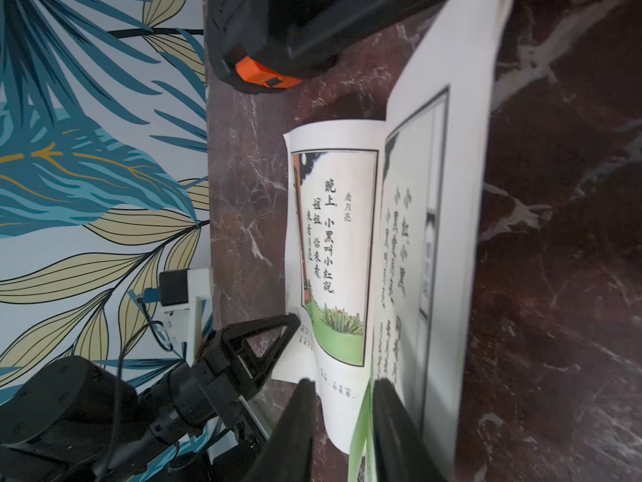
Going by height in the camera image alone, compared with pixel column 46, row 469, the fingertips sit higher.
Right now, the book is 13.2 cm from the gripper tips.
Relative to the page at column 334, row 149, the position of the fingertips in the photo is lower.
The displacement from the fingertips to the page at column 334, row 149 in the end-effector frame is 0.8 cm left, 5.3 cm up and 14.2 cm forward.
